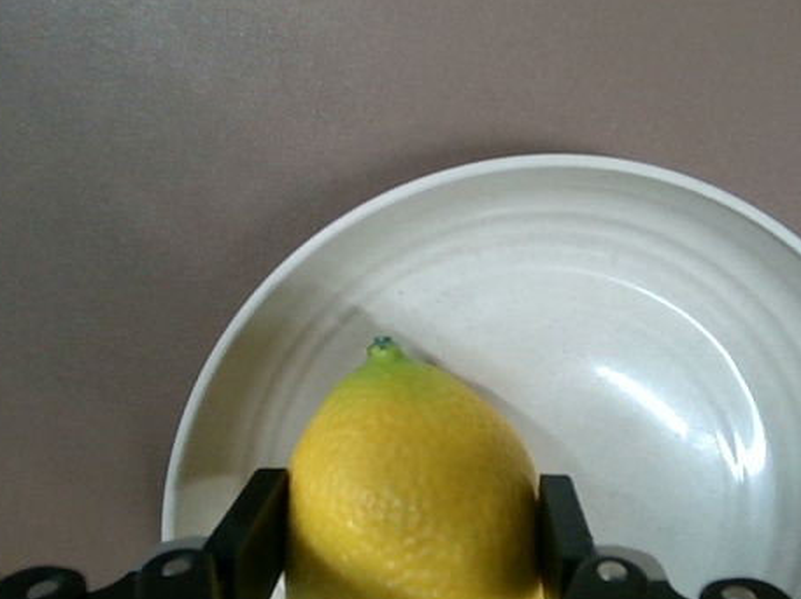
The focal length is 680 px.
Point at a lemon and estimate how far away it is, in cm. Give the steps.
Position in the image: (412, 514)
Edge pixels: (290, 509), (535, 509)
Span in pixels = 535 - 290 = 245 px
Physical span: about 5.3 cm
Distance from the camera = focal length * physical span / span in pixels = 680 * 5.3 / 245 = 14.7 cm
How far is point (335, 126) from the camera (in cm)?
18.8
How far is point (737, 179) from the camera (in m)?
0.192
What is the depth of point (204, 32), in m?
0.185
